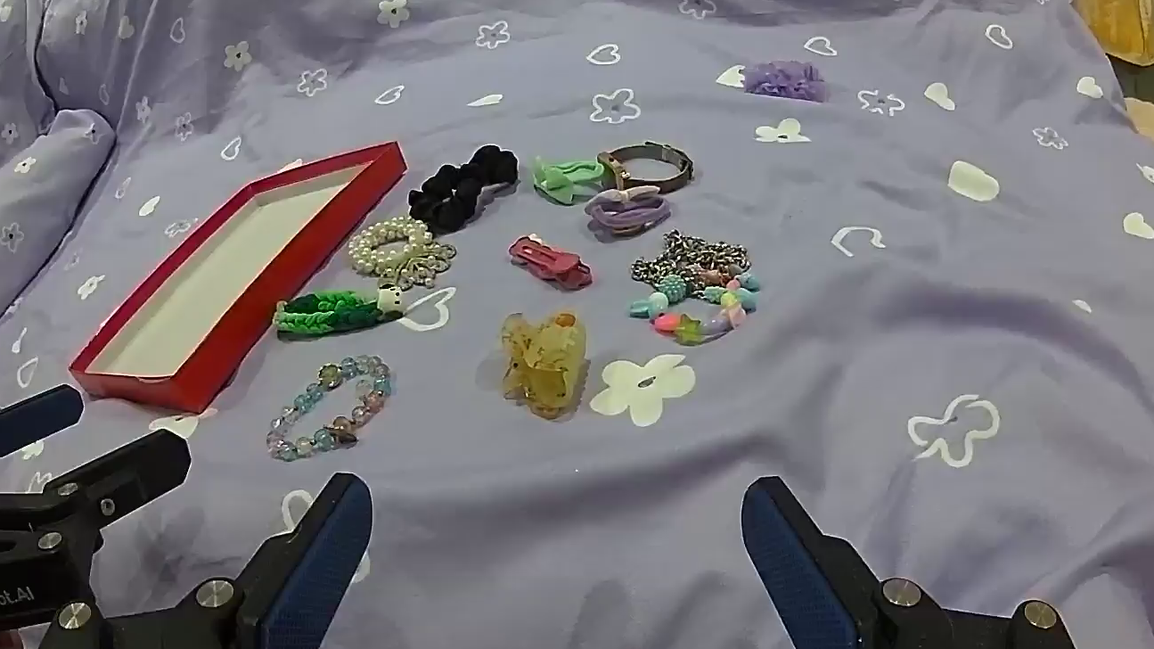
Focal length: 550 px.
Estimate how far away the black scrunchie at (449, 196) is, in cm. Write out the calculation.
Real span ≈ 7.8 cm
Opposite edges: (422, 221), (508, 150)
Span in the image = √((508 - 422)² + (221 - 150)²) = 112 px
Depth = focal length × real span / span in the image = 550 × 7.8 / 112 = 38.3 cm
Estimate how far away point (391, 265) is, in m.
0.336
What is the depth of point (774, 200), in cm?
31.4
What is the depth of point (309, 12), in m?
0.585
